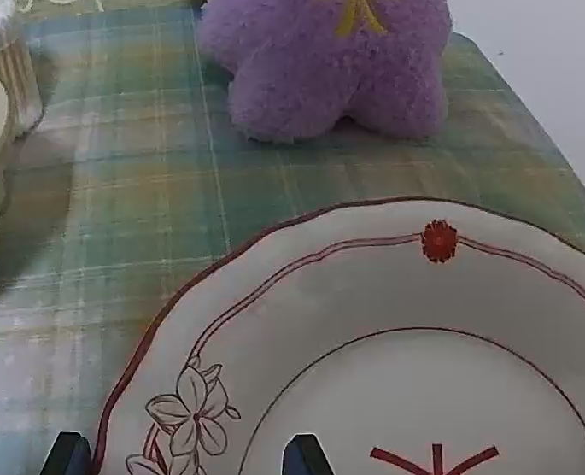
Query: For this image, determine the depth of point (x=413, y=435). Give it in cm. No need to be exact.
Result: 14 cm.
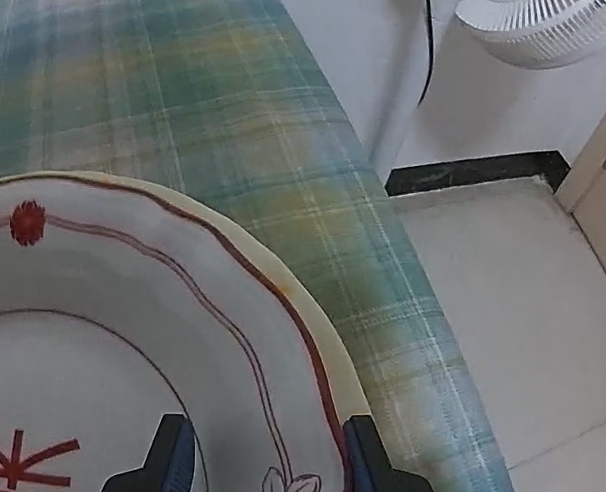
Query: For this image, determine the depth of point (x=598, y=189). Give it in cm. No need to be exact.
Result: 109 cm.
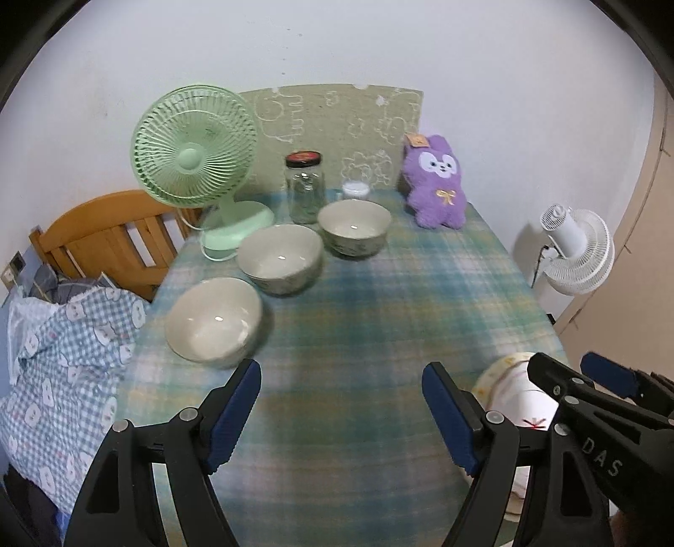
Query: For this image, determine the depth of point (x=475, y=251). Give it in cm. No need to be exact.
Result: 47 cm.
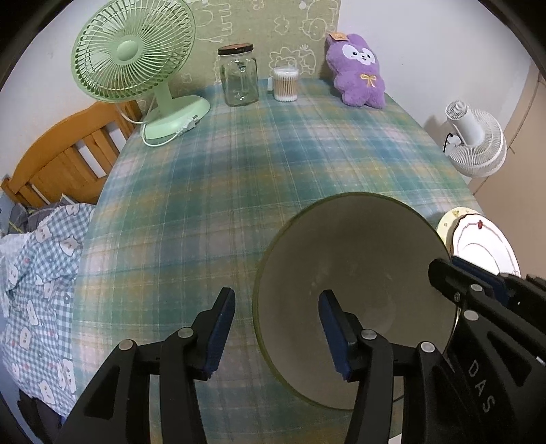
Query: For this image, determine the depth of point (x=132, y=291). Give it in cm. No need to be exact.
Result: 20 cm.
